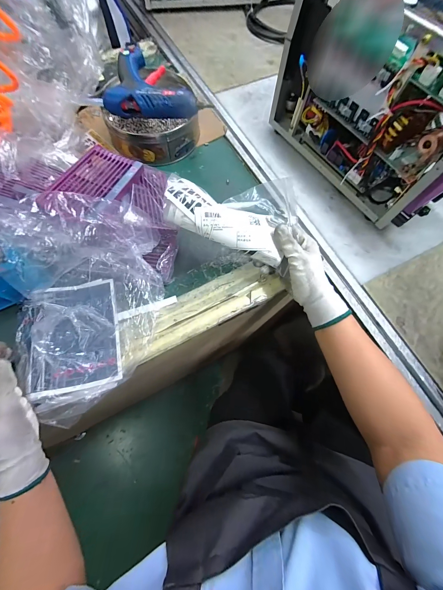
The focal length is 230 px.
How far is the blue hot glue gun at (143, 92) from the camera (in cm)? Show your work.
Endpoints: (102, 101), (197, 101)
Real size ≈ 18.0 cm
Size in the image = 197 − 102 = 95 px
Distance from the camera = focal length × real size ÷ size in the image = 230 × 18.0 ÷ 95 = 43.6 cm
